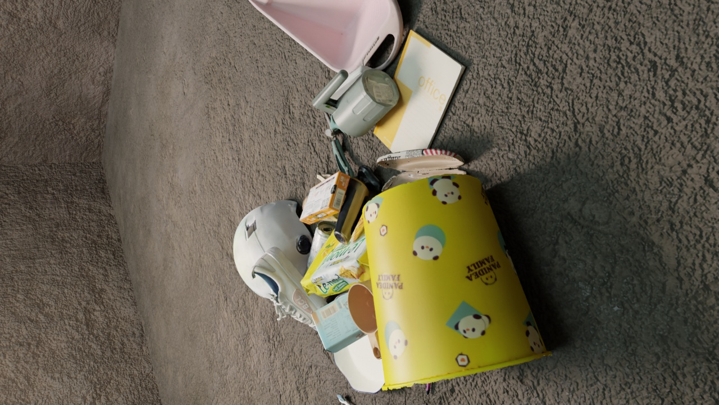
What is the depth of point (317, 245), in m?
1.102
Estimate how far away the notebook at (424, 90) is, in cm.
88.9
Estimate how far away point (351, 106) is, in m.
0.878
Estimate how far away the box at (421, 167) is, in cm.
84.1
